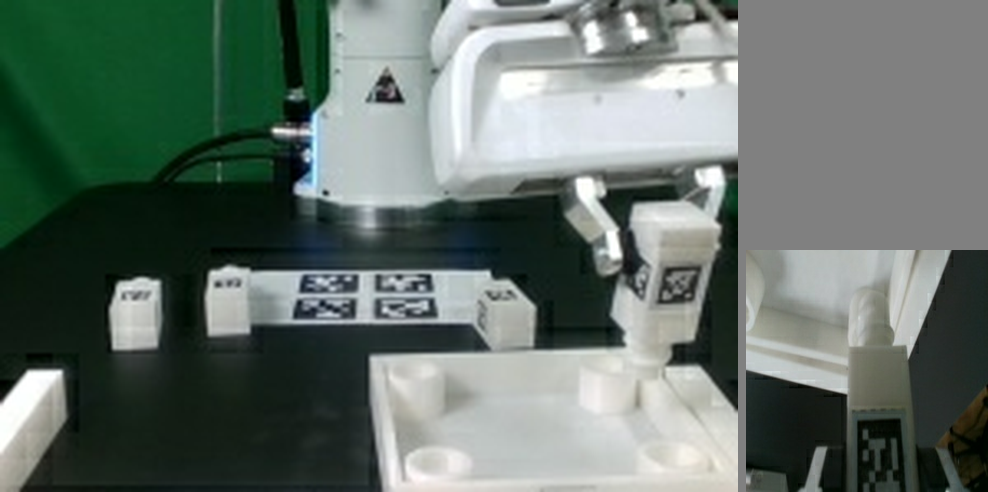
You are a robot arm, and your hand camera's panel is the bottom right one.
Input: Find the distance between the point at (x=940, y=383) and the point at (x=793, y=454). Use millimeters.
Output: Somewhere around 264 millimeters.
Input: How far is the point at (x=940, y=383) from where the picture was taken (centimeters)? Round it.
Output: Its depth is about 23 centimeters.
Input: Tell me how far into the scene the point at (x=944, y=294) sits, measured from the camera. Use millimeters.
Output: It's roughly 172 millimeters from the lens.
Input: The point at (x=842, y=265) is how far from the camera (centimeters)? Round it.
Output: Its depth is about 15 centimeters.
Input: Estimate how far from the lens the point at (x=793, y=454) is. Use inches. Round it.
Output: Maybe 13 inches.
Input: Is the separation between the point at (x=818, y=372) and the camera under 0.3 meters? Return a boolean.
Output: True
